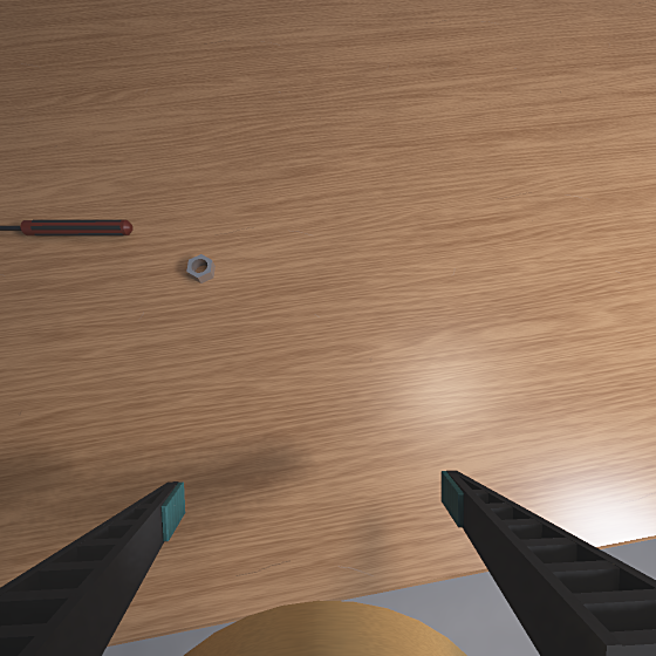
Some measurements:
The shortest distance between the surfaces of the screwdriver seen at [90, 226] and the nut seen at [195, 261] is 52 mm.
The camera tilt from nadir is 22 deg.
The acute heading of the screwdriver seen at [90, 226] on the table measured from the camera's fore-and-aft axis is 88 deg.
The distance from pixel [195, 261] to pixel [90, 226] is 79 mm.
